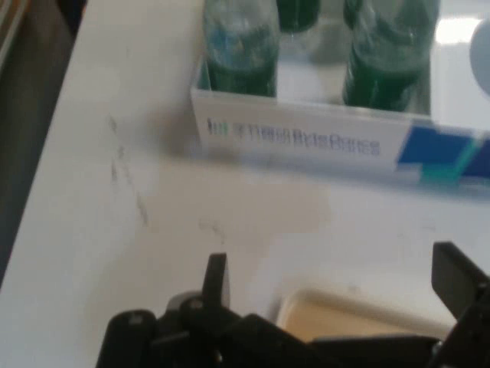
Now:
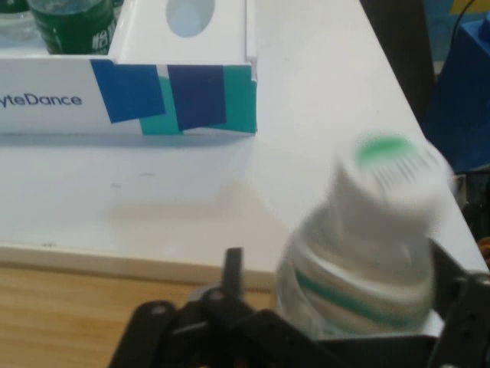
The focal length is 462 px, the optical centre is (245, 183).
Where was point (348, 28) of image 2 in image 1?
out of view
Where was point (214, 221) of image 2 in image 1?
out of view
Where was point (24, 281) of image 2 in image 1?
[342, 319]
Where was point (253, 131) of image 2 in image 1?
out of view
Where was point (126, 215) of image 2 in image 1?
[418, 265]
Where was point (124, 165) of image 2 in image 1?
[406, 211]
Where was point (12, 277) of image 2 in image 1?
[331, 313]
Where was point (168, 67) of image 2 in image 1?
[486, 137]
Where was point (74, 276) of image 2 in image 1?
[384, 322]
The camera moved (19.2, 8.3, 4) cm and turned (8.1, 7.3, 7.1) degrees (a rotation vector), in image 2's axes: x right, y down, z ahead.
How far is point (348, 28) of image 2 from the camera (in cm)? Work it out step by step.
Match in image 1: out of view, so can't triangulate
Depth by eye ~ 49.3 cm
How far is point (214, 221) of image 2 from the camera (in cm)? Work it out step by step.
Match in image 1: out of view, so can't triangulate
Depth by eye ~ 34.5 cm
